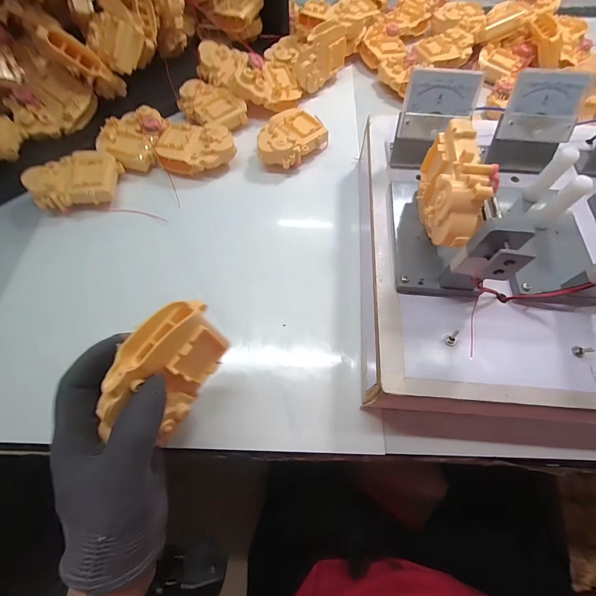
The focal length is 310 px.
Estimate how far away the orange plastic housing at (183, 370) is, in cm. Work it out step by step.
Edges: (195, 300), (104, 442)
True size ≈ 11.5 cm
Size in pixels = √((195 − 104)² + (442 − 300)²) = 169 px
Distance from the camera = focal length × true size ÷ size in pixels = 310 × 11.5 ÷ 169 = 21.1 cm
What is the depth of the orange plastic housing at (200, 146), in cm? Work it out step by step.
Edges: (154, 149), (236, 149)
True size ≈ 10.7 cm
Size in pixels = 236 − 154 = 82 px
Distance from the camera = focal length × true size ÷ size in pixels = 310 × 10.7 ÷ 82 = 40.5 cm
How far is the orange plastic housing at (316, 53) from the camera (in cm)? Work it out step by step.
Edges: (292, 73), (344, 29)
True size ≈ 10.3 cm
Size in pixels = √((344 − 292)² + (73 − 29)²) = 68 px
Distance from the camera = focal length × true size ÷ size in pixels = 310 × 10.3 ÷ 68 = 47.0 cm
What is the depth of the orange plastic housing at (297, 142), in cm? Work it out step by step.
Edges: (256, 139), (328, 139)
True size ≈ 9.6 cm
Size in pixels = 328 − 256 = 72 px
Distance from the camera = focal length × true size ÷ size in pixels = 310 × 9.6 ÷ 72 = 41.3 cm
